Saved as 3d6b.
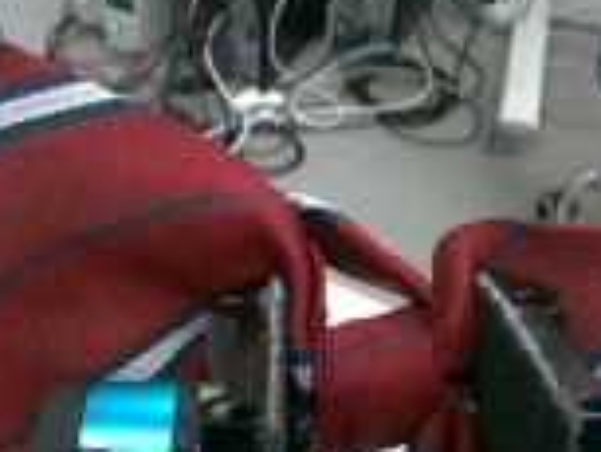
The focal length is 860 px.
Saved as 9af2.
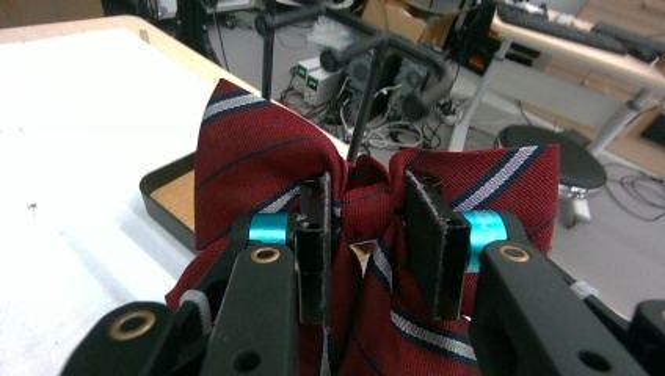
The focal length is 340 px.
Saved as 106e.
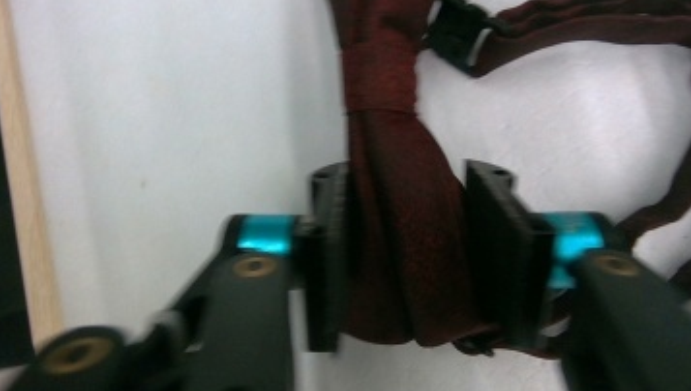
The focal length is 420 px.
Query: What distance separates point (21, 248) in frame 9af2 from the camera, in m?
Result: 0.25 m
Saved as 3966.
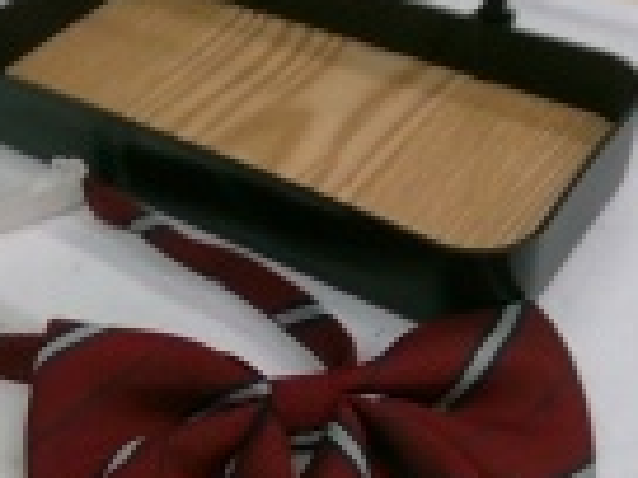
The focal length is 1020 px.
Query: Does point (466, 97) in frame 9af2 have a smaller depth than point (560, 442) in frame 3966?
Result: no
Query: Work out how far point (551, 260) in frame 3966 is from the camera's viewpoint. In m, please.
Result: 0.26 m
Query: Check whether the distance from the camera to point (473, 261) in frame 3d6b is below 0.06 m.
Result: no
